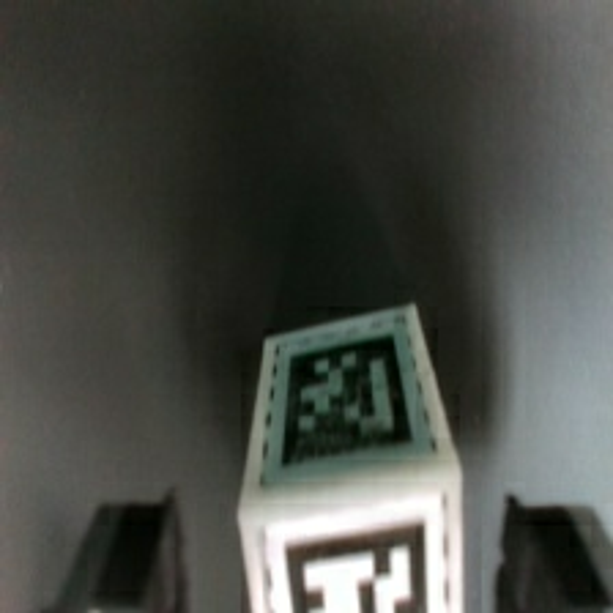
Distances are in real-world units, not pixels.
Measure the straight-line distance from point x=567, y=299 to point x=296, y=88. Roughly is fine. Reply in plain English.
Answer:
The direct distance between point x=567, y=299 and point x=296, y=88 works out to 6 cm.
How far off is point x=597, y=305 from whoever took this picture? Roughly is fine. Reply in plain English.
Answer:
The z-distance from the camera to point x=597, y=305 is 9 cm.
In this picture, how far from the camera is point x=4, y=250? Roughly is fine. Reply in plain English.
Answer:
The camera is separated from point x=4, y=250 by 9 cm.
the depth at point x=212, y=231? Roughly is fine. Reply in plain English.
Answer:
Point x=212, y=231 sits 8 cm from the camera.
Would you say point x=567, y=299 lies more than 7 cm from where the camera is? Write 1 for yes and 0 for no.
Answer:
1
